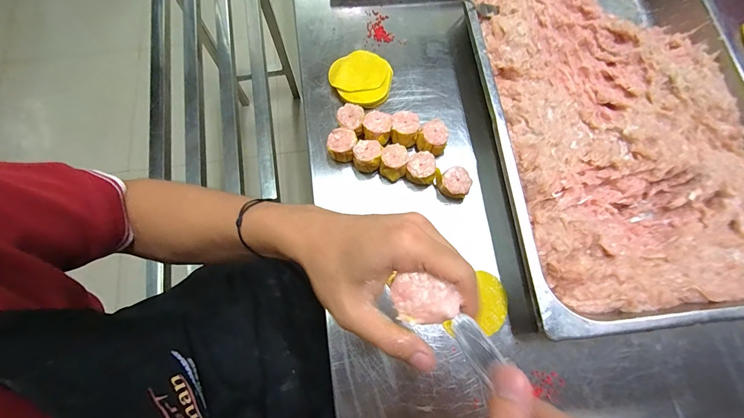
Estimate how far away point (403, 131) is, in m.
0.430
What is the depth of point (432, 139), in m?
0.428
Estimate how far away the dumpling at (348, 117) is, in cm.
45.4
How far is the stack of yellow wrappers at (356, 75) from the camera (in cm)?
48.2
